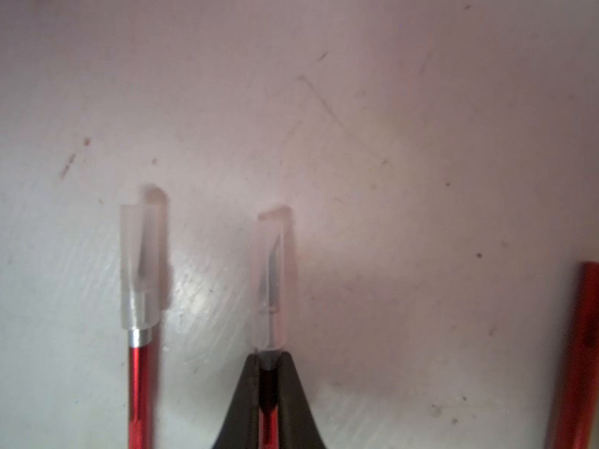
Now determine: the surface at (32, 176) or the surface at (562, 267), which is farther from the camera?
the surface at (562, 267)
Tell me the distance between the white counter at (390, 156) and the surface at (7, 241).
143 mm
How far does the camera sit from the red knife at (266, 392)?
72 mm
